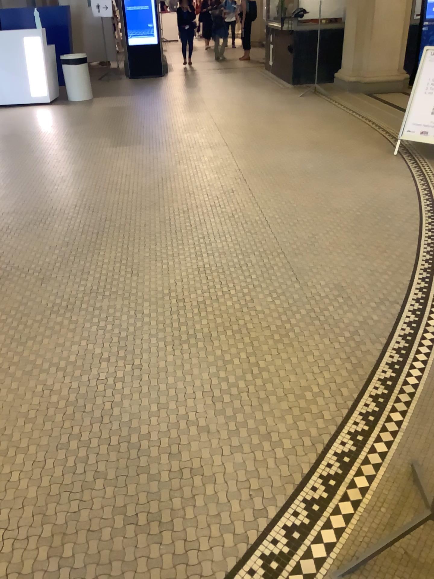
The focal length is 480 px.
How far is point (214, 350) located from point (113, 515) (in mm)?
940

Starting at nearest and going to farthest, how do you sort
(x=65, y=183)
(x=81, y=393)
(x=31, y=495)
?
(x=31, y=495) → (x=81, y=393) → (x=65, y=183)

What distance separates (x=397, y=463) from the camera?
5.76 ft

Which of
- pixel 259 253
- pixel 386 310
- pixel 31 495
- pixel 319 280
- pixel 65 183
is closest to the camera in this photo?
pixel 31 495

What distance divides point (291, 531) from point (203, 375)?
2.70ft

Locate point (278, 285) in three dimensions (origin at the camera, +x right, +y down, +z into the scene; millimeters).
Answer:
(374, 11, 2896)

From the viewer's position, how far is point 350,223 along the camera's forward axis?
11.8 feet

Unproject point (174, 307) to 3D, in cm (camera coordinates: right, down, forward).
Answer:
(-24, 14, 272)

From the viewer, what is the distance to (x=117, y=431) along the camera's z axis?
6.37 feet

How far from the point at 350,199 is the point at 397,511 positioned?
9.60 feet

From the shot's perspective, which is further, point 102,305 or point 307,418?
point 102,305

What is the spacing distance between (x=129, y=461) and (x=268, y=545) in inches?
23.6

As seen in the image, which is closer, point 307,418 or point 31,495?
point 31,495

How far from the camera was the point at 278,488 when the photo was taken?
1.69m

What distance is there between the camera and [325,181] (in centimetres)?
445

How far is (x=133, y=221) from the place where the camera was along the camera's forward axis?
12.5ft

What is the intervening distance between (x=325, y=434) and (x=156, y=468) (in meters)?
0.67

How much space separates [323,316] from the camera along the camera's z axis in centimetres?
259

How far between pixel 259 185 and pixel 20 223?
2.09m

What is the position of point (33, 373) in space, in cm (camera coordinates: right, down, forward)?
(-86, 43, 228)

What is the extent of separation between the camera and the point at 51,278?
120 inches

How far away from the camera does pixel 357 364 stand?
7.38 feet

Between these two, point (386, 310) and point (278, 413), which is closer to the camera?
point (278, 413)
